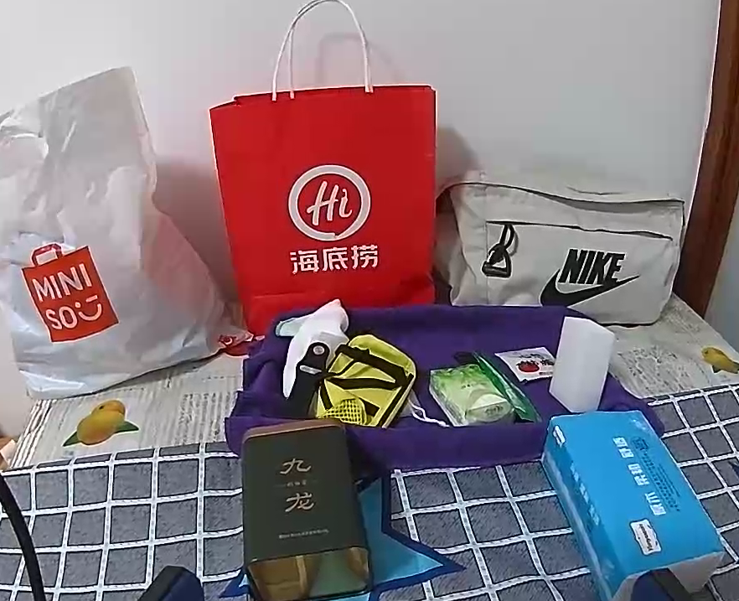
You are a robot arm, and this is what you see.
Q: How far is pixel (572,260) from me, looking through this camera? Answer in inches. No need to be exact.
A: 23 inches
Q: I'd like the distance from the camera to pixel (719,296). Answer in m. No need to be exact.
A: 0.76 meters
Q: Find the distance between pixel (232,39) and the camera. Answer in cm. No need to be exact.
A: 56 centimeters
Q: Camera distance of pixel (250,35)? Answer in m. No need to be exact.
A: 0.57 meters
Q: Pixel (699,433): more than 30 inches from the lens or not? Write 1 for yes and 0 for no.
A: 0
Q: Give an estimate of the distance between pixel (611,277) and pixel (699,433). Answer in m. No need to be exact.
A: 0.23 meters
